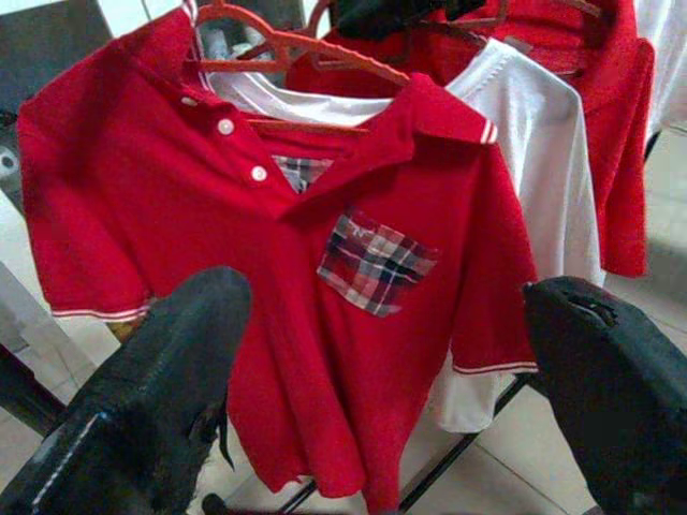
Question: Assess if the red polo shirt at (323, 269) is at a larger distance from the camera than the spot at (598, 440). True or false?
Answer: true

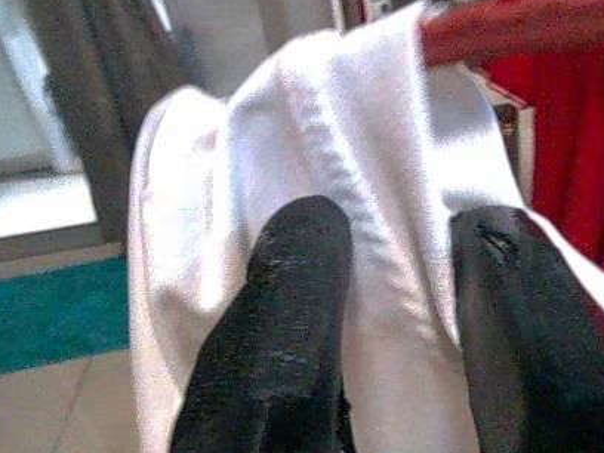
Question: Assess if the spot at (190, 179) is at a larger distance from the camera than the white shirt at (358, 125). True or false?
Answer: true

